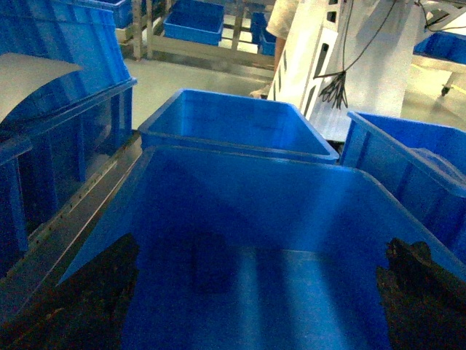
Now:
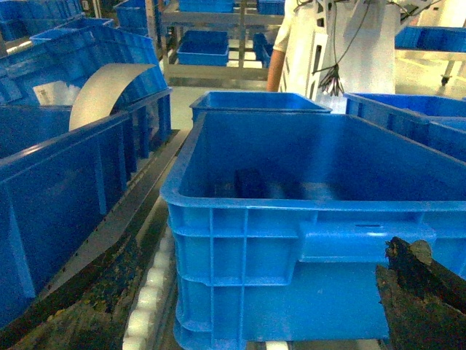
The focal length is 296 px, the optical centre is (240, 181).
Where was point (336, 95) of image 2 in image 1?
[338, 107]
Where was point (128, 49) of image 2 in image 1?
[60, 27]
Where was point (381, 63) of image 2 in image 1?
[395, 75]
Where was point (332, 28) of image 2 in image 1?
[344, 26]
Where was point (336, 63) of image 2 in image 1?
[343, 70]
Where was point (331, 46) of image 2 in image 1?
[340, 47]
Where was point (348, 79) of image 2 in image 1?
[354, 89]
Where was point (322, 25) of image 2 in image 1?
[333, 19]
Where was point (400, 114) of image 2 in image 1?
[426, 170]
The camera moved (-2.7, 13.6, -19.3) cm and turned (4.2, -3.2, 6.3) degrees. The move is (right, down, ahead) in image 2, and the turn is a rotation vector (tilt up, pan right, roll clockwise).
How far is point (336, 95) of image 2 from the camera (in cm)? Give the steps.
Match in image 1: (338, 107)
Lens distortion: small
With the camera's turn undone = (338, 107) rotated by (-4.2, 3.2, -6.3) degrees = (347, 117)
Parallax in y = 117 - 95 = 22 px
Pixels from centre = 117 - 181 = -64 px
Depth = (focal length * move down - pixels from centre * move ahead) / parallax = (296 * 13.6 - (-64) * (-19.3)) / 22 = (4025.6 - 1235.2) / 22 = 2790.4 / 22 = 126.8 cm
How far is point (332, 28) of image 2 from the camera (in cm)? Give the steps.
Match in image 1: (344, 26)
Lens distortion: small
With the camera's turn undone = (344, 26) rotated by (-4.2, 3.2, -6.3) degrees = (342, 39)
Parallax in y = 39 - 28 = 11 px
Pixels from centre = 39 - 181 = -142 px
Depth = (focal length * move down - pixels from centre * move ahead) / parallax = (296 * 13.6 - (-142) * (-19.3)) / 11 = (4025.6 - 2740.6) / 11 = 1285 / 11 = 116.8 cm
